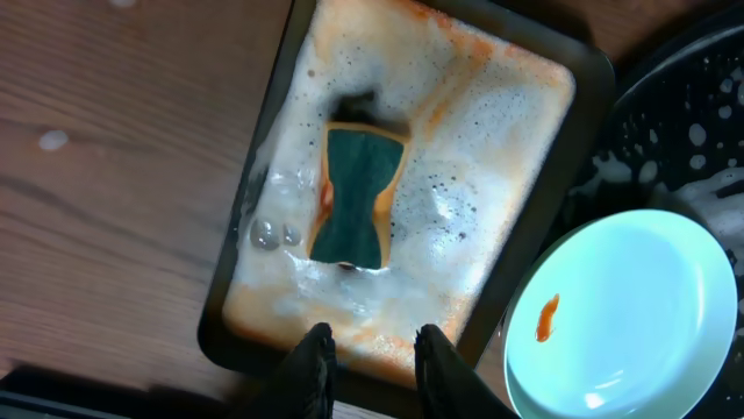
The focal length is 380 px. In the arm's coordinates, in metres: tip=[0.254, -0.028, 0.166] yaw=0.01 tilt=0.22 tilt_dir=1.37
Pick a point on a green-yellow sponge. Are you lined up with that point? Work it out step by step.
Green-yellow sponge: at (353, 199)
Spot straight below the gripper: (362, 207)
Offset right in the picture ≈ -0.005 m
Offset up in the picture ≈ 0.005 m
Picture right, in the arm's axes = (cos(yaw), sin(yaw)) = (cos(0.01), sin(0.01)) = (1.000, 0.010)
Picture up, in the arm's axes = (-sin(yaw), cos(yaw)) = (-0.010, 1.000)
Move = offset right × picture right + offset up × picture up = -0.005 × (1.000, 0.010) + 0.005 × (-0.010, 1.000) = (-0.005, 0.005) m
Target = tip + move = (0.254, -0.028) + (-0.005, 0.005) = (0.249, -0.023) m
Length of the move = √((-0.005)² + 0.005²) = 0.007 m
Lined up (within 0.02 m)? 0.007 < 0.02, so yes
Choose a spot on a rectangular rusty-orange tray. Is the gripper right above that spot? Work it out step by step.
Rectangular rusty-orange tray: at (488, 116)
Spot straight below the gripper: (362, 207)
Offset right in the picture ≈ 0.084 m
Offset up in the picture ≈ 0.057 m
Picture right, in the arm's axes = (cos(yaw), sin(yaw)) = (cos(0.01), sin(0.01)) = (1.000, 0.010)
Picture up, in the arm's axes = (-sin(yaw), cos(yaw)) = (-0.010, 1.000)
Move = offset right × picture right + offset up × picture up = 0.084 × (1.000, 0.010) + 0.057 × (-0.010, 1.000) = (0.083, 0.058) m
Target = tip + move = (0.254, -0.028) + (0.083, 0.058) = (0.337, 0.030) m
Length of the move = √(0.083² + 0.058²) = 0.101 m
Lined up (within 0.02 m)? 0.101 ≥ 0.02, so no
